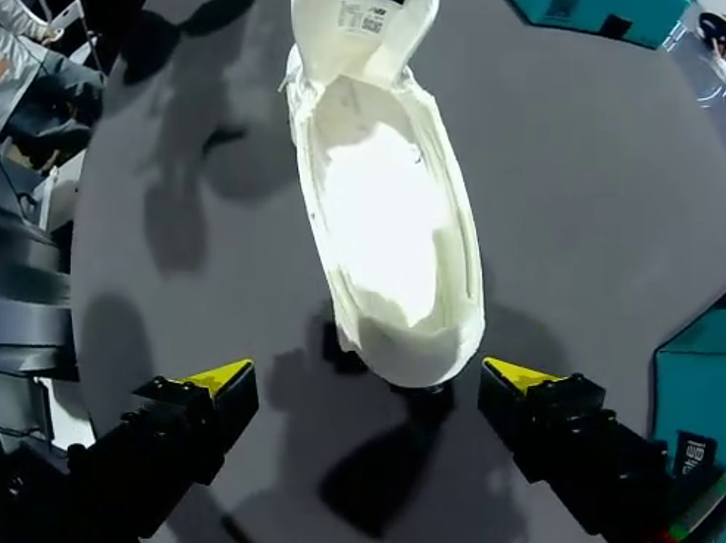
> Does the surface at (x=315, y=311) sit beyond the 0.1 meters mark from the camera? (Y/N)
Y
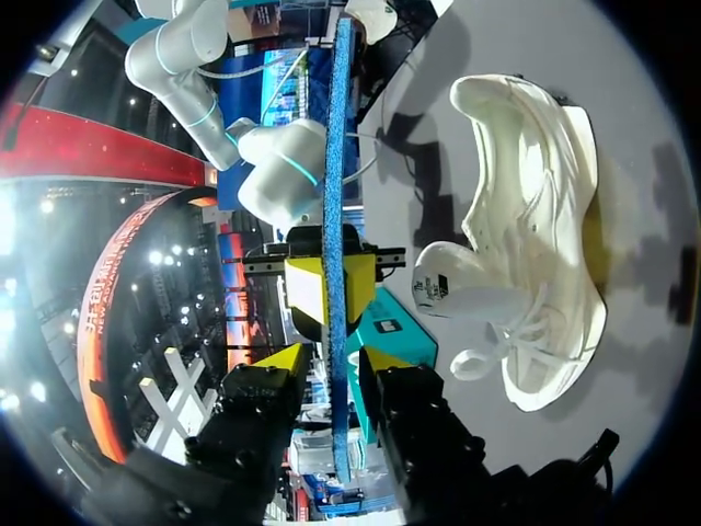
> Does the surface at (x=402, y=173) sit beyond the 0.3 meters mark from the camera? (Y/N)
Y
